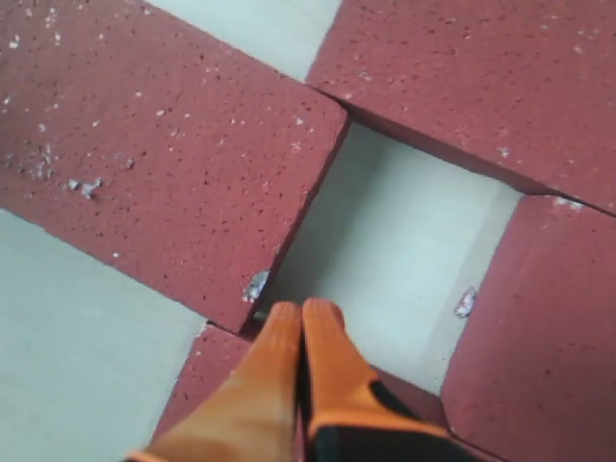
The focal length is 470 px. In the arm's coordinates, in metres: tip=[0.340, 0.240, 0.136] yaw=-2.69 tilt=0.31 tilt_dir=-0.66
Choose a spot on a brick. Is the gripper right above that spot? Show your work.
Brick: pixel (208, 146)
Going straight down, the gripper lands at: (337, 246)
Gap right in the picture ~ -0.062 m
Gap up in the picture ~ 0.052 m
Picture right, in the arm's axes = (cos(yaw), sin(yaw)) = (cos(-2.69), sin(-2.69)) = (-0.900, -0.436)
Picture up, in the arm's axes = (-sin(yaw), cos(yaw)) = (0.436, -0.900)
Move = gap right * picture right + gap up * picture up = -0.062 * (-0.900, -0.436) + 0.052 * (0.436, -0.900) = (0.078, -0.020) m
New position = tip + move = (0.340, 0.240) + (0.078, -0.020) = (0.418, 0.220) m
Distance to move = sqrt(0.078**2 + (-0.020)**2) = 0.081 m
Lined up (within 0.02 m)? 0.081 >= 0.02, so no
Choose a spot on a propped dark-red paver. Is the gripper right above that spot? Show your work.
Propped dark-red paver: pixel (499, 87)
Going straight down, the gripper lands at: (337, 246)
Gap right in the picture ~ 0.072 m
Gap up in the picture ~ 0.083 m
Picture right, in the arm's axes = (cos(yaw), sin(yaw)) = (cos(-2.69), sin(-2.69)) = (-0.900, -0.436)
Picture up, in the arm's axes = (-sin(yaw), cos(yaw)) = (0.436, -0.900)
Move = gap right * picture right + gap up * picture up = 0.072 * (-0.900, -0.436) + 0.083 * (0.436, -0.900) = (-0.029, -0.106) m
New position = tip + move = (0.340, 0.240) + (-0.029, -0.106) = (0.311, 0.134) m
Distance to move = sqrt((-0.029)**2 + (-0.106)**2) = 0.110 m
Lined up (within 0.02 m)? 0.110 >= 0.02, so no
